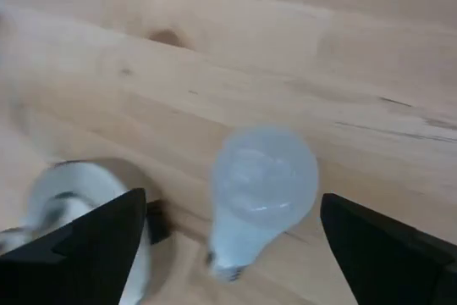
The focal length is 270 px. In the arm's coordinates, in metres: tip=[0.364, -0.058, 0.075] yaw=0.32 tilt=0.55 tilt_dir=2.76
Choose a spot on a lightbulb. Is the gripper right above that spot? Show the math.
Lightbulb: at (263, 191)
Where the gripper would land: (256, 189)
Gap right in the picture: about 0.004 m
Gap up in the picture: about -0.001 m
Picture right, in the arm's axes = (cos(yaw), sin(yaw)) = (cos(0.32), sin(0.32)) = (0.949, 0.315)
Picture up, in the arm's axes = (-sin(yaw), cos(yaw)) = (-0.315, 0.949)
Move = gap right * picture right + gap up * picture up = 0.004 * (0.949, 0.315) + (-0.001) * (-0.315, 0.949) = (0.004, 0.000) m
New position = tip + move = (0.364, -0.058) + (0.004, 0.000) = (0.368, -0.058) m
Length of the move = sqrt(0.004^2 + 0.000^2) = 0.004 m
Lined up (within 0.02 m)? 0.004 < 0.02, so yes
